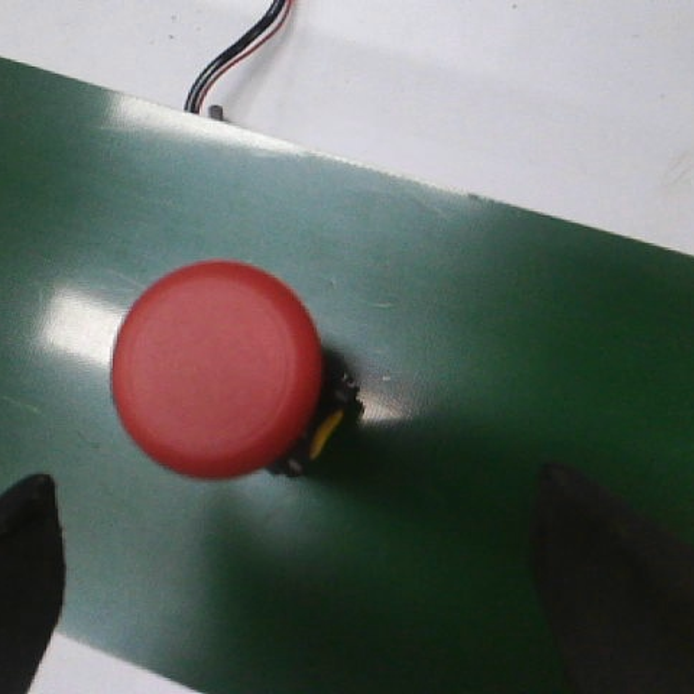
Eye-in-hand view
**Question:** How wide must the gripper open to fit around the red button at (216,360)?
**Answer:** 3.3 cm

